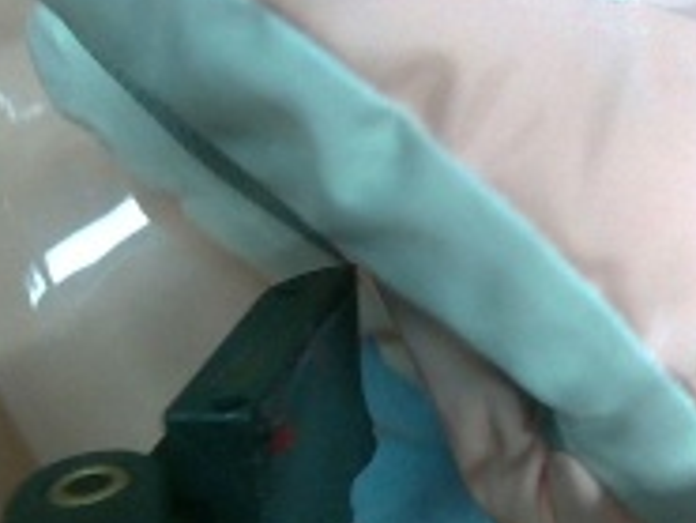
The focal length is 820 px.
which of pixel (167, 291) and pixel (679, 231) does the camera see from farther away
pixel (167, 291)

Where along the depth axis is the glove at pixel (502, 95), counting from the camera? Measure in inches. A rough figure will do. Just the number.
3

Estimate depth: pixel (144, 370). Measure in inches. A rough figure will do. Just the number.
6

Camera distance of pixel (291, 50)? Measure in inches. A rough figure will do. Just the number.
3

